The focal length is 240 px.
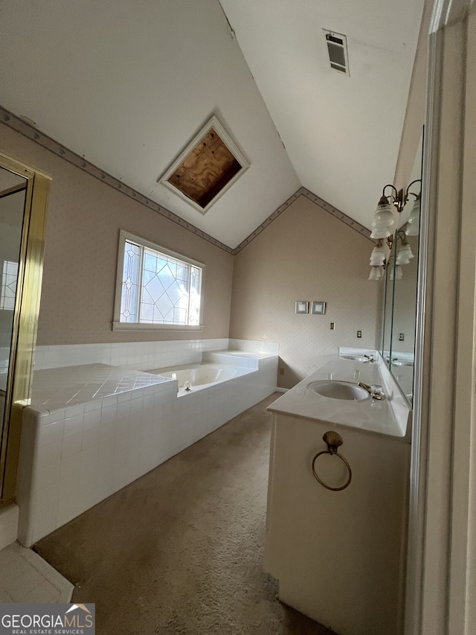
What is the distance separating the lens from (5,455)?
4.19 ft

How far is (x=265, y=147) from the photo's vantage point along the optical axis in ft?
9.90

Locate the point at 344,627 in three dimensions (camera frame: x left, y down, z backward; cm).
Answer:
(-40, 115, -91)

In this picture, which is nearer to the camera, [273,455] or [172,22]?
[273,455]

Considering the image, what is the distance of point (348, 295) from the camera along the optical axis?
3.74m

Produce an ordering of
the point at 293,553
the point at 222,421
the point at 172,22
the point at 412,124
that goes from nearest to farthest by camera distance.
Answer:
the point at 293,553
the point at 412,124
the point at 172,22
the point at 222,421

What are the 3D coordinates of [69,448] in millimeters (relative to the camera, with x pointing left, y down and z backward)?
(946, 735, -1373)

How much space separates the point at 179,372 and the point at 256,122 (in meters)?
3.08

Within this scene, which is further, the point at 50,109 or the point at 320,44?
the point at 50,109

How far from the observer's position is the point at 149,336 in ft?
10.1

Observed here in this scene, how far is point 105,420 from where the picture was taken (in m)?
1.55

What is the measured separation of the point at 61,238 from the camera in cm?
219

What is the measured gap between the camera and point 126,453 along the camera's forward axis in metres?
1.69

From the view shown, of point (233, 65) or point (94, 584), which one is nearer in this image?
point (94, 584)

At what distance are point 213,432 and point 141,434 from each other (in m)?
0.96

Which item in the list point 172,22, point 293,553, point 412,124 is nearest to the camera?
point 293,553

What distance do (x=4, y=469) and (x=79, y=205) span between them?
2.14m

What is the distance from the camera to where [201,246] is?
12.7ft

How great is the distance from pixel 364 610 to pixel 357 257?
369cm

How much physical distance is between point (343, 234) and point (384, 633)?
394 centimetres

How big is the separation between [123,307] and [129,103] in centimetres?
189

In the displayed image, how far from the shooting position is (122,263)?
2.69 m

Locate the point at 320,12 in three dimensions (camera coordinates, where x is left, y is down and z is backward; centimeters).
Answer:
(-45, -165, -132)
